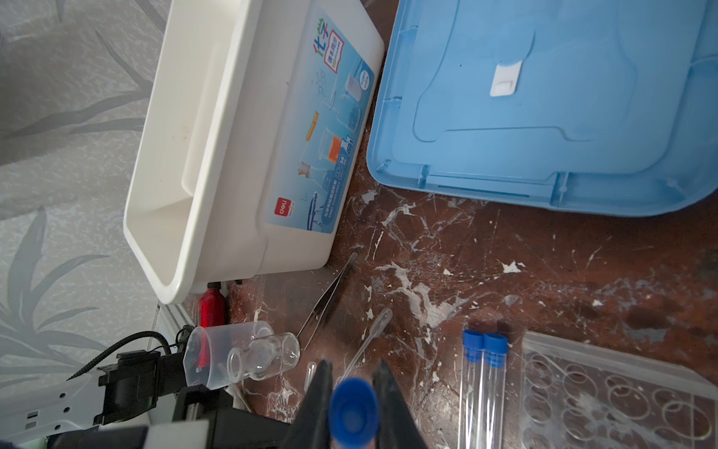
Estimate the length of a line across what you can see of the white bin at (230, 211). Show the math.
True size ≈ 26.5 cm
Edges: (145, 125), (351, 172)
Apparent size = √((351 - 145)² + (172 - 125)²) = 211 px
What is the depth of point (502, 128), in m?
0.21
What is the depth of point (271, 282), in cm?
39.8
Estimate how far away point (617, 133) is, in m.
0.17
